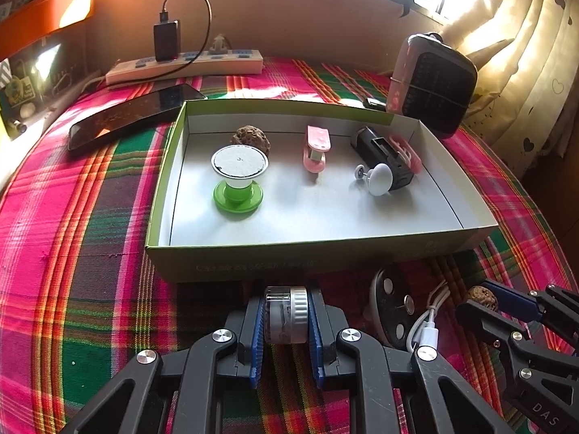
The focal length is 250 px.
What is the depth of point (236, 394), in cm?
9.6
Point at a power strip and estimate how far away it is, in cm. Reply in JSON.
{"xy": [238, 60], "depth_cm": 31.1}
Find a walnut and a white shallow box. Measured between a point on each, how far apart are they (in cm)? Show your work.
Walnut: at (249, 135), depth ≈ 16.8 cm
White shallow box: at (312, 223), depth ≈ 16.3 cm
Gap across the image ≈ 7.6 cm
Depth gap = 16.8 - 16.3 = 0.5 cm
Distance = √(gap across the image² + depth gap²) = √(7.6² + 0.5²) = 7.6 cm
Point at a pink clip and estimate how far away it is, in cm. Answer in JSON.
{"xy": [319, 143], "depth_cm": 18.0}
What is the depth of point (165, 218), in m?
0.130
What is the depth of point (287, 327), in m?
0.100
